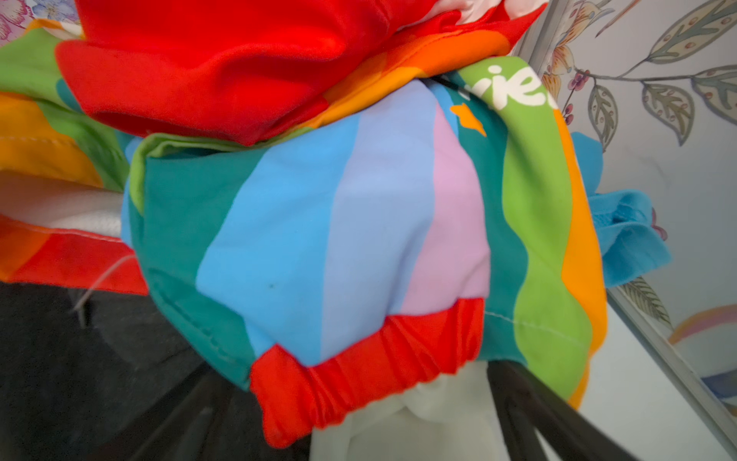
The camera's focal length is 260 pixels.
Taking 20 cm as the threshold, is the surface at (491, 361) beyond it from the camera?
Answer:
no
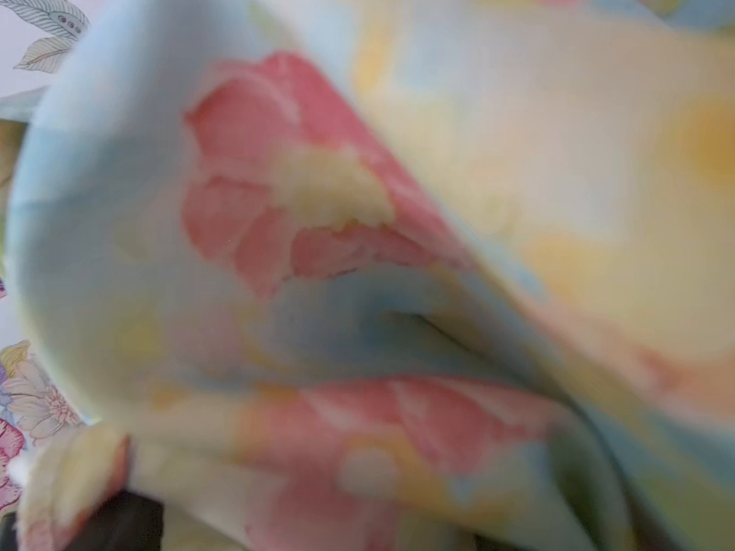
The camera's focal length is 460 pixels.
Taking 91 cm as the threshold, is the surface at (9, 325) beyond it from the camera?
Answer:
no
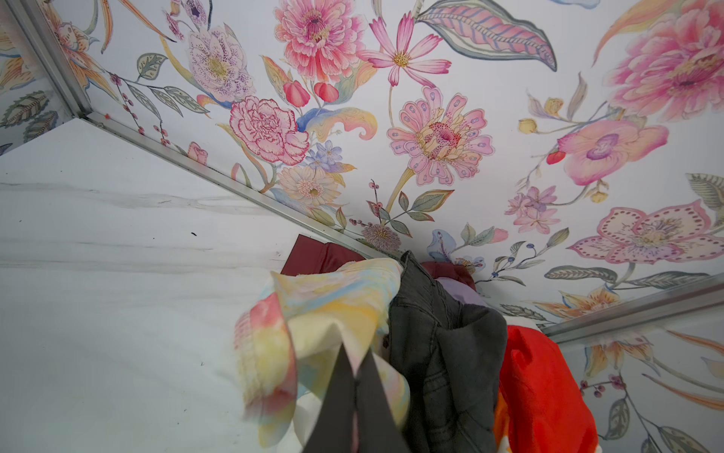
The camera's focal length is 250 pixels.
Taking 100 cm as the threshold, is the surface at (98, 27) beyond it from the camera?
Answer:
no
